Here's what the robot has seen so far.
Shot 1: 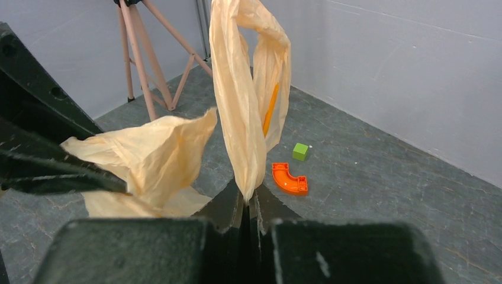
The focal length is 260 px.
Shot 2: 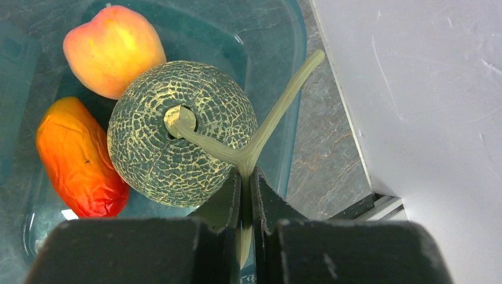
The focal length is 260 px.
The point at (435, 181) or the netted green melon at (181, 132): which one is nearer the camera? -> netted green melon at (181, 132)
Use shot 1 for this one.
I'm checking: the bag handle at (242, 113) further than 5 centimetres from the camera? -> yes
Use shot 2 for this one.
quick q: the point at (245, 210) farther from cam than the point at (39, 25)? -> no
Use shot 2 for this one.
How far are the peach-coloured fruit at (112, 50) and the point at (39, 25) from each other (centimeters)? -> 11.1
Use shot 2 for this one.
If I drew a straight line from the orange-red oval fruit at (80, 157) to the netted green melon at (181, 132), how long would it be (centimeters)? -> 11.6
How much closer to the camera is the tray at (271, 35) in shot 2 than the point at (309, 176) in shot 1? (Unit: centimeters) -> 22.4
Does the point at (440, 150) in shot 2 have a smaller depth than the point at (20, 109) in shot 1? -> no
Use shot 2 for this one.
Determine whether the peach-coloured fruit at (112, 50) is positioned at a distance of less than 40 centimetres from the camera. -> yes
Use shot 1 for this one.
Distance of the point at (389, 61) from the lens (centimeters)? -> 49.2
